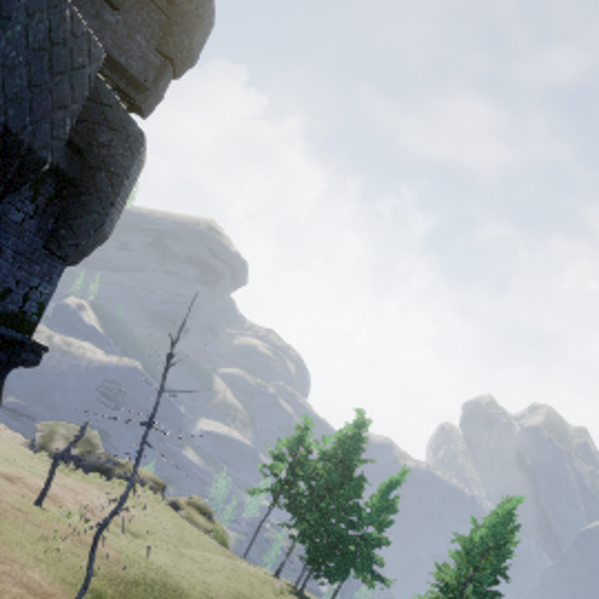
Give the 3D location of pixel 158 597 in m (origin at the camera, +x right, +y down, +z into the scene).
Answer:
(-4.69, 9.88, 21.66)

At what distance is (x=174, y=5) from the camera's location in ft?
64.5

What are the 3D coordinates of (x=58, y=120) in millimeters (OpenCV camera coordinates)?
(-2402, -1661, 7319)

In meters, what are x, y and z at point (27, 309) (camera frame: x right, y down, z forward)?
(-3.63, 0.18, 9.29)

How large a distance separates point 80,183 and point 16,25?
3030 millimetres

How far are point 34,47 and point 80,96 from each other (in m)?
0.91

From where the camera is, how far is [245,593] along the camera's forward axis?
33104 millimetres

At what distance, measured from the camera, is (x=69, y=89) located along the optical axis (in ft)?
24.0

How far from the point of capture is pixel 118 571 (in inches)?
846

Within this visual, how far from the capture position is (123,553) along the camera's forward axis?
2307 centimetres

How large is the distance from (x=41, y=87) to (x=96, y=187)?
2465 mm

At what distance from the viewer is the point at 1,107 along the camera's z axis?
6488 mm

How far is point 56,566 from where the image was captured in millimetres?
19039

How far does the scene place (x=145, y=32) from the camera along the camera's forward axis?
63.0 feet

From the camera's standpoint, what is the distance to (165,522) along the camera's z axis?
48009 mm
